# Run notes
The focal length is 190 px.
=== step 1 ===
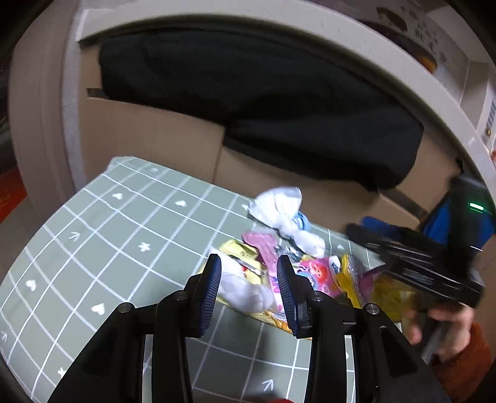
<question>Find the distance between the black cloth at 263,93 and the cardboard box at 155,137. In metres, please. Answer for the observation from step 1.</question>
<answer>That's roughly 0.234 m.</answer>
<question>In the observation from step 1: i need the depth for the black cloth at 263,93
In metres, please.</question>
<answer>I'd estimate 0.227 m.</answer>
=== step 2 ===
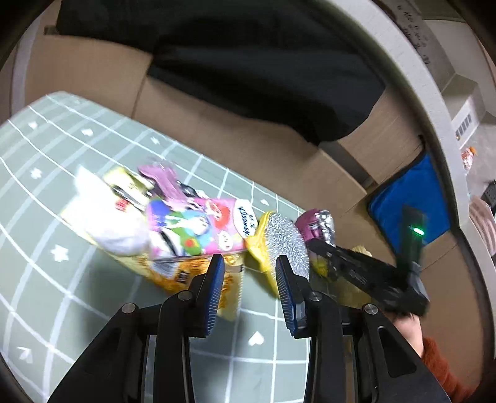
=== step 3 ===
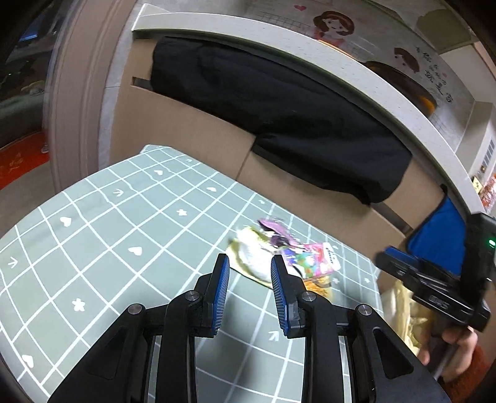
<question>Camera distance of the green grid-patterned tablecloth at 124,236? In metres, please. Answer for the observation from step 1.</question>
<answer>It's about 0.204 m away.</answer>
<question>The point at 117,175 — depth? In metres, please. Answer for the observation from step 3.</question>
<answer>Looks like 0.257 m.</answer>
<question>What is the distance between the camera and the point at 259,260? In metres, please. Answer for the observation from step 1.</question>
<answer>Its depth is about 0.232 m.</answer>
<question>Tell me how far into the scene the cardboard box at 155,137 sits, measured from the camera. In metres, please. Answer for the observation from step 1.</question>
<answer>The depth is 0.332 m.</answer>
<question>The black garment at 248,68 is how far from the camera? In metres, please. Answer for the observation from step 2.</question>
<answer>It's 0.182 m away.</answer>
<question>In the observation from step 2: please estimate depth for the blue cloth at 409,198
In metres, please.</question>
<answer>Approximately 0.296 m.</answer>
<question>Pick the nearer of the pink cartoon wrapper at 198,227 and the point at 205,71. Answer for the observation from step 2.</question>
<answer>The pink cartoon wrapper at 198,227 is closer to the camera.</answer>
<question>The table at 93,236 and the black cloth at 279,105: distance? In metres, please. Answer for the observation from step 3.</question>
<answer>Roughly 0.356 m.</answer>
